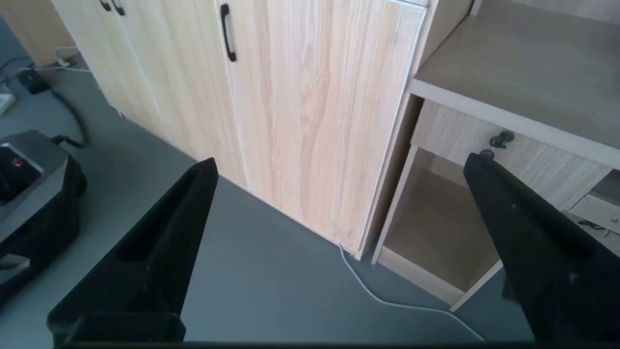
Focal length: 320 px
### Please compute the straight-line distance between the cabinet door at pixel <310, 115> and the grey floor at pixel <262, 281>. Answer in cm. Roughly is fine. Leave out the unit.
54

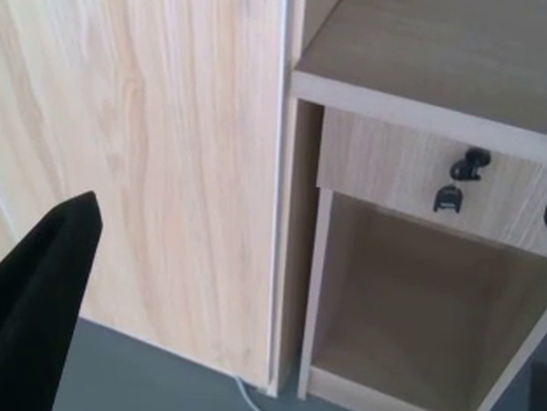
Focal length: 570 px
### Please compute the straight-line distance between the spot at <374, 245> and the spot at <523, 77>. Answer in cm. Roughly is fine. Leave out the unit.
58

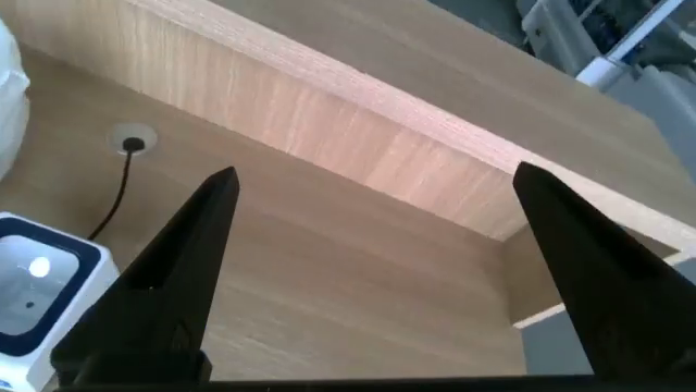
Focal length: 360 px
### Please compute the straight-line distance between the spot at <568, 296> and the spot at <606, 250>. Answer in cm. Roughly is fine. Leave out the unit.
2

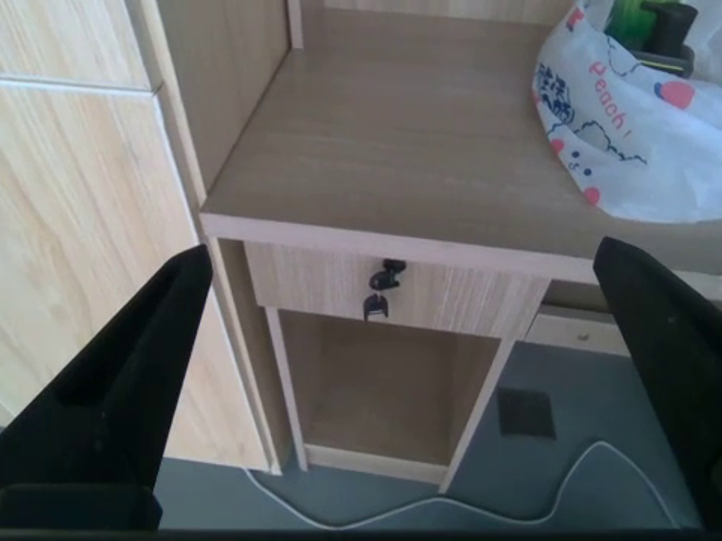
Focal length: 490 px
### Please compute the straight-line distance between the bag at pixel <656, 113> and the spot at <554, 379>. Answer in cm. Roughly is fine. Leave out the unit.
77

